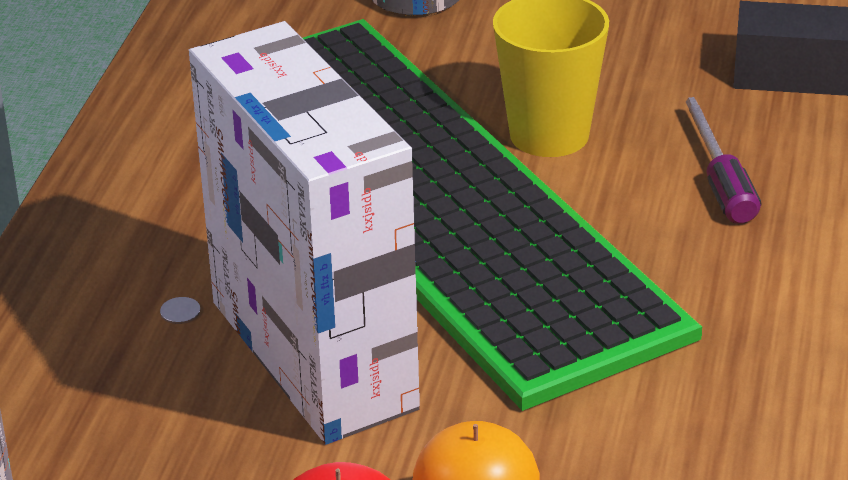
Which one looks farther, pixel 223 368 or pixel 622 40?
pixel 622 40

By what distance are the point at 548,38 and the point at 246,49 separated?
0.32m

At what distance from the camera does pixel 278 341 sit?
132.5cm

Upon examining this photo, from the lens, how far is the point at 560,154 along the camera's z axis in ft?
5.06

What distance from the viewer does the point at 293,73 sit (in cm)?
128.2

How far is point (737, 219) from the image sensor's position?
57.79 inches

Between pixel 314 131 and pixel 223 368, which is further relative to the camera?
pixel 223 368

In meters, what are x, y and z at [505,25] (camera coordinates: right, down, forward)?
(0.056, -0.147, 1.533)

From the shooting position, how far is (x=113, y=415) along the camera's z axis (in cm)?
133.3

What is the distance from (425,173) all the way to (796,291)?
26.4cm

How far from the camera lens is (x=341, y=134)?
1.23m

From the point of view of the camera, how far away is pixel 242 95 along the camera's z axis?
126.4 cm

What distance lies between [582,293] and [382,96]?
26.5cm

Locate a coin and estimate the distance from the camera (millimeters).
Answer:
(180, 310), 1410 millimeters

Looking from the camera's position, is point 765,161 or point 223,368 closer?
point 223,368

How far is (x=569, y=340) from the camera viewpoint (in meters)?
1.36

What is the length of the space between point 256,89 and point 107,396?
0.716ft

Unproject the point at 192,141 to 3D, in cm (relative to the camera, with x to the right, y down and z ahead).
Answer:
(-16.3, -6.9, 156.9)

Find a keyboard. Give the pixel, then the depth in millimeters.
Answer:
(505,243), 1435 millimeters
